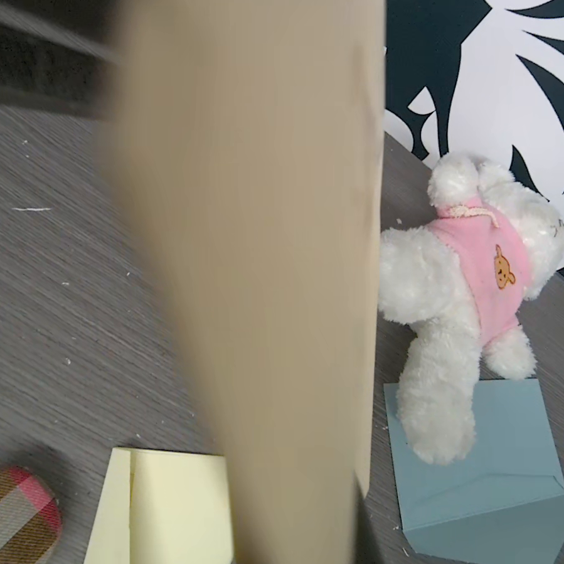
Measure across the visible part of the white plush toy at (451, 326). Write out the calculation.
Real size ~ 31.5 cm
Opposite edges: (418, 456), (493, 163)
Size in the image = sqrt((493 - 418)**2 + (456 - 163)**2) = 302 px
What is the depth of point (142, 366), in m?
0.314
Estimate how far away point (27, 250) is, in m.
0.310
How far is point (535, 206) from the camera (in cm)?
43.5
